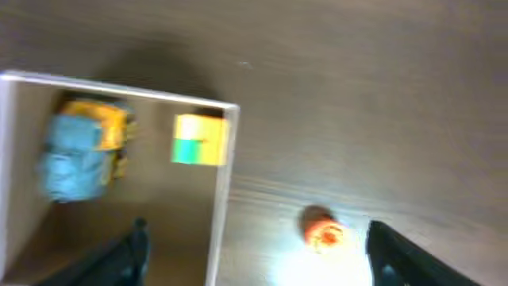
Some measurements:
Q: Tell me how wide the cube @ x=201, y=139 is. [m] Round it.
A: Around 0.06 m.
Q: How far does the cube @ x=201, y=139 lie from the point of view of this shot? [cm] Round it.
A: Around 27 cm.
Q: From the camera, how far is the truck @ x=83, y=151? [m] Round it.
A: Around 0.24 m.
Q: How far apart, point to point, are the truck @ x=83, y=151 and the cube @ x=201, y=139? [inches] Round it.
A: Around 4 in.
